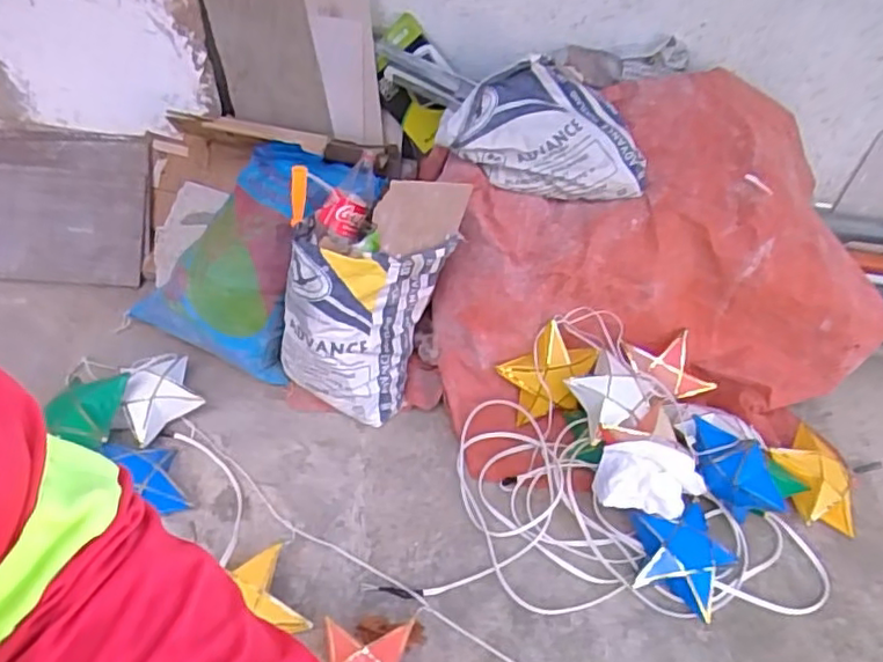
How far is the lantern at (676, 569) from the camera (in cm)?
148.7
